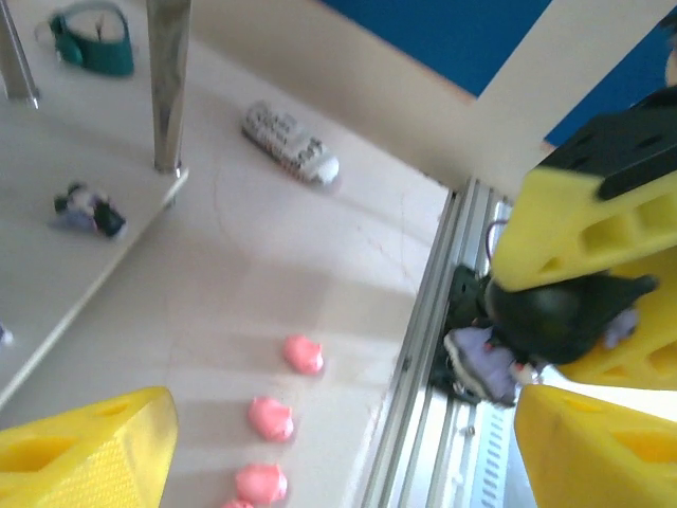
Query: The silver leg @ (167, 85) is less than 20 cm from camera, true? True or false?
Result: false
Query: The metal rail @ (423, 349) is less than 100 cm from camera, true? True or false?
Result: true
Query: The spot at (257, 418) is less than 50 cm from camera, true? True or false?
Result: true
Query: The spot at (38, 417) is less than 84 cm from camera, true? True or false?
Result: true
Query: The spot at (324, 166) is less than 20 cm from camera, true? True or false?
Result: false
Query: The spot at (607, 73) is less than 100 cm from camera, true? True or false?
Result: true
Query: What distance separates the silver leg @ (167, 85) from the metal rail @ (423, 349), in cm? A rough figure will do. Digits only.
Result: 41
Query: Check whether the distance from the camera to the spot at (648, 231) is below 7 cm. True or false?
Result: false
